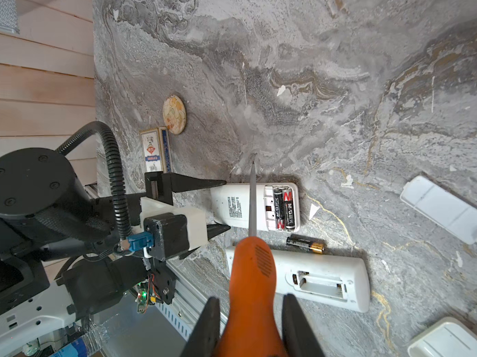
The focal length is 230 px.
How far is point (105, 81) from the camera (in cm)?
49.0
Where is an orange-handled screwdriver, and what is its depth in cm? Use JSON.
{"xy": [252, 267], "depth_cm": 9.3}
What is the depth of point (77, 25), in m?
0.527
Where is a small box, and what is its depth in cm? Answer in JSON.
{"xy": [152, 149], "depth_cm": 39.4}
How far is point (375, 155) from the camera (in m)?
0.213
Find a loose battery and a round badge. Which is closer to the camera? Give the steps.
Loose battery: pixel (305, 244), depth ~ 26.1 cm
Round badge: pixel (174, 114), depth ~ 36.1 cm
Compare the depths: 26.1 < 36.1
Answer: loose battery
